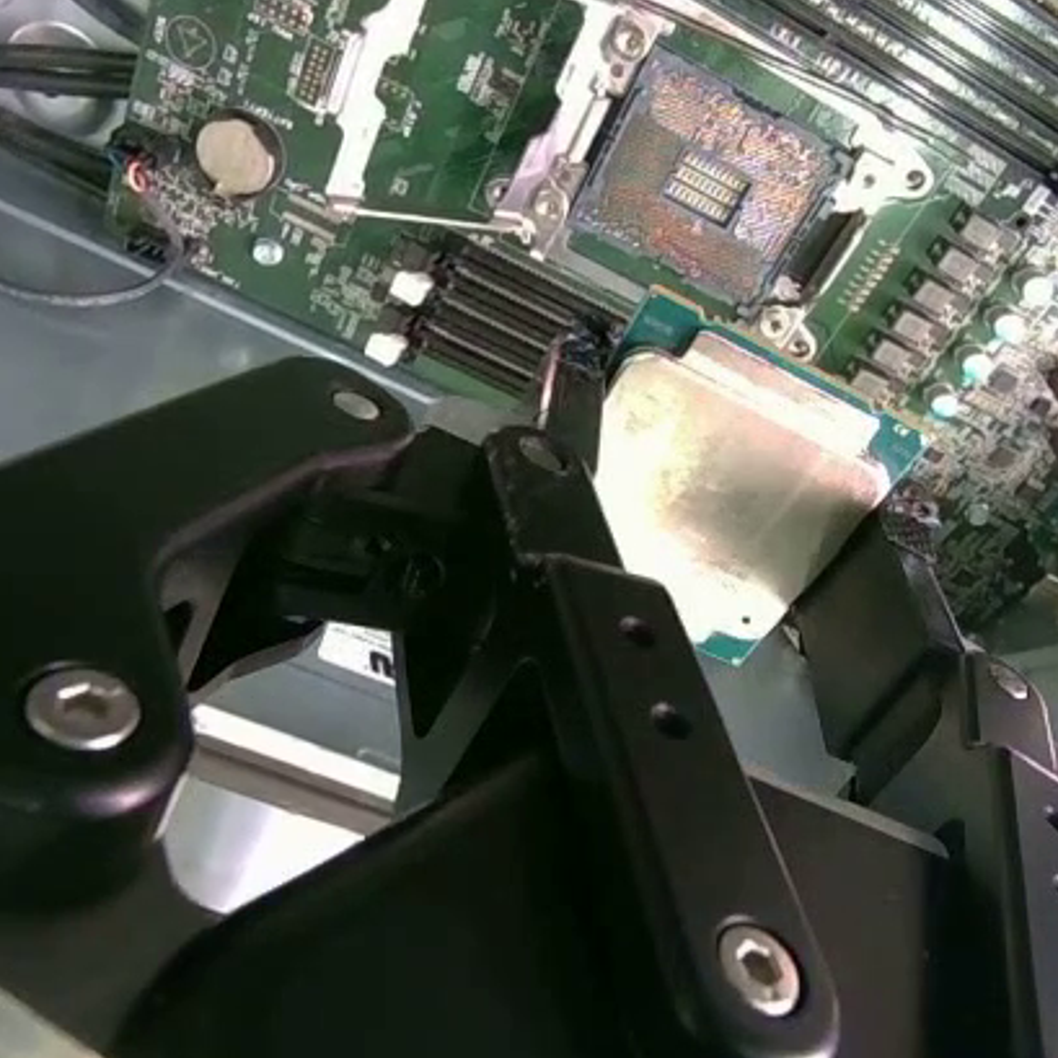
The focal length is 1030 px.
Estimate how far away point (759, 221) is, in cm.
27.4
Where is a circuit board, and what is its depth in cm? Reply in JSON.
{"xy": [904, 143], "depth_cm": 26.2}
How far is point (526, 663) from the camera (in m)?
0.091
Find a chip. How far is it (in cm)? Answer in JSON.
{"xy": [710, 184], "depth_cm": 26.8}
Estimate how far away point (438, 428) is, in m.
0.119
